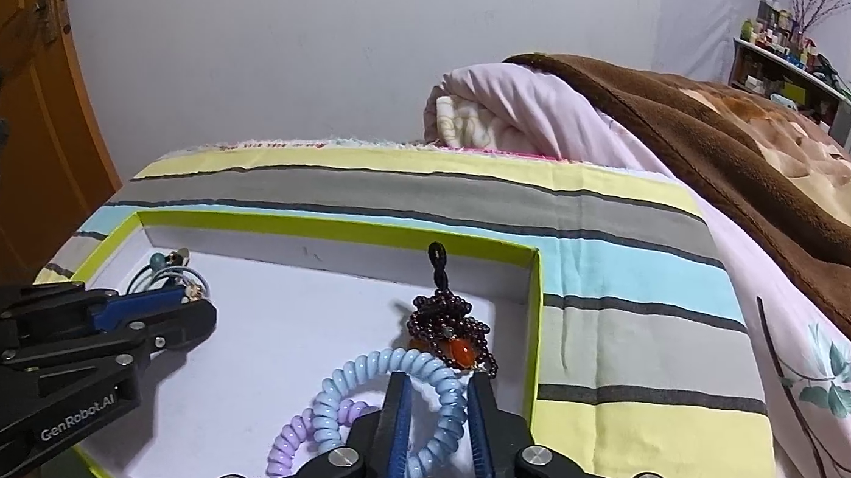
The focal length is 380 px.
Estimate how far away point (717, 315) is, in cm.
16.3
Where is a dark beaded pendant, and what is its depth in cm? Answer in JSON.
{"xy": [448, 323], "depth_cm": 14.5}
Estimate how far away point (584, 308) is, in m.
0.17
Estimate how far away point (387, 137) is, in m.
1.21
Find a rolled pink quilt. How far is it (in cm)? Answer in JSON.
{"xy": [500, 107], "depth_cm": 45.5}
